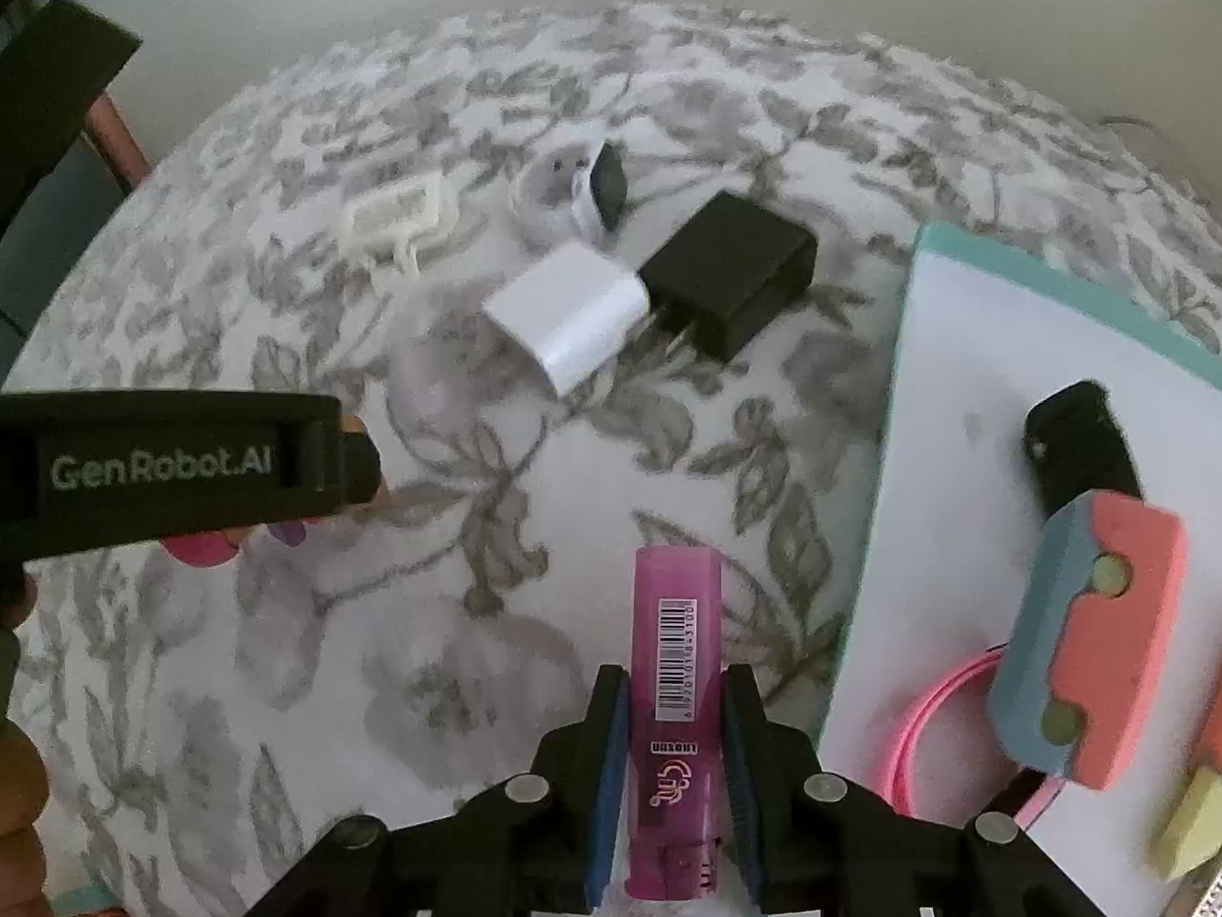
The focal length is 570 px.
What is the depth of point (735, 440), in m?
0.17
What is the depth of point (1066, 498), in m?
0.14
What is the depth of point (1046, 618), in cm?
11.1
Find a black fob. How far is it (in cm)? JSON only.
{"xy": [1080, 446], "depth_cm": 13.7}
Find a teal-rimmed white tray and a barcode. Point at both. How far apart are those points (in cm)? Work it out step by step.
Teal-rimmed white tray: pixel (950, 399), depth ≈ 16.9 cm
Barcode: pixel (672, 695), depth ≈ 11.6 cm
Difference in the image plane ≈ 12.3 cm
Depth difference = 16.9 − 11.6 = 5.3 cm
Total distance = √(difference in the image plane² + depth difference²) = √(12.3² + 5.3²) = 13.4 cm
